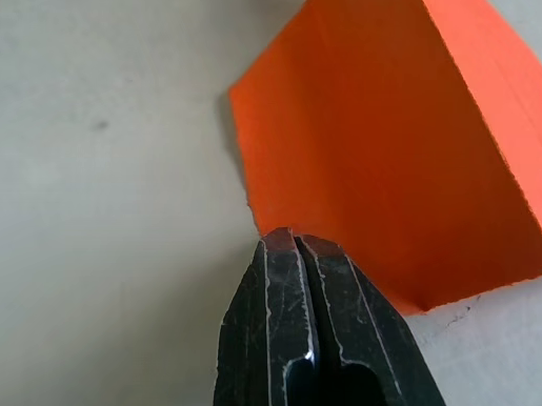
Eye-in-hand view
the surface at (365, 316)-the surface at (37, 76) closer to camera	the surface at (365, 316)
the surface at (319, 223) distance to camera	4.1 inches
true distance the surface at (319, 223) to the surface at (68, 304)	2.5 inches
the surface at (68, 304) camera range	3.7 inches
